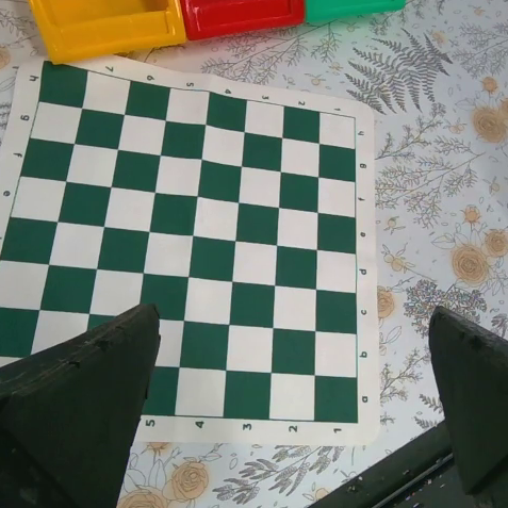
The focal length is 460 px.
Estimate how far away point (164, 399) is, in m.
0.353
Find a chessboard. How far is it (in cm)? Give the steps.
Position in the image: (180, 199)
Edges: (151, 440), (219, 78)
Span in pixels = √((219 - 151)² + (440 - 78)²) = 368 px
Real span ≈ 33.2 cm
Distance = focal length · real span / span in pixels = 460 · 33.2 / 368 = 41.5 cm
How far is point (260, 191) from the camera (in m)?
0.423
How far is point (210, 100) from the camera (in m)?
0.440
